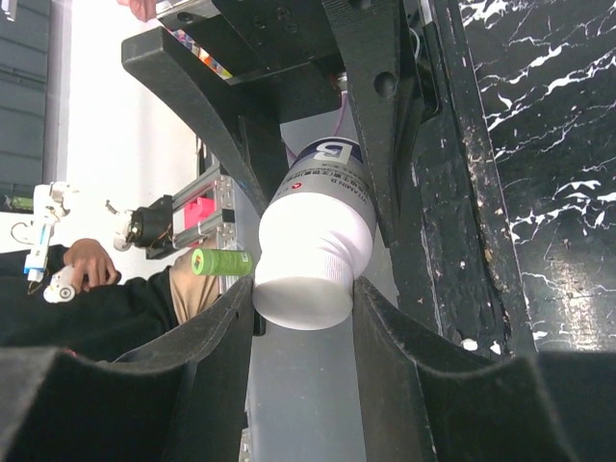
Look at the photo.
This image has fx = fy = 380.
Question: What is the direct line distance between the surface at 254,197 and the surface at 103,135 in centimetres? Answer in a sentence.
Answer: The surface at 254,197 and the surface at 103,135 are 237.5 cm apart.

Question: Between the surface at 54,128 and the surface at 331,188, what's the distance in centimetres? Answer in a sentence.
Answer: distance from the surface at 54,128 to the surface at 331,188 is roughly 237.0 cm

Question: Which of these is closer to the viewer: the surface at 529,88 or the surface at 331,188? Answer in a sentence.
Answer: Of the two, the surface at 529,88 and the surface at 331,188, the one nearest the camera is the surface at 331,188.

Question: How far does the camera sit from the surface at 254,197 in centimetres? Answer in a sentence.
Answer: Looking through the camera, the surface at 254,197 is about 18.3 cm away.

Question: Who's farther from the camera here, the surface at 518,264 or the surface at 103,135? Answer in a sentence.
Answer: Between the surface at 518,264 and the surface at 103,135, the greater distance from the camera belongs to the surface at 103,135.

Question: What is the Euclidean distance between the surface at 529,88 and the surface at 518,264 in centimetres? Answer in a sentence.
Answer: A string stretched from the surface at 529,88 to the surface at 518,264 would measure 18.6 cm.

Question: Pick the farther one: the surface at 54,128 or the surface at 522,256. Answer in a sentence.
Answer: Measured from the camera, the farther of the surface at 54,128 and the surface at 522,256 is the surface at 54,128.

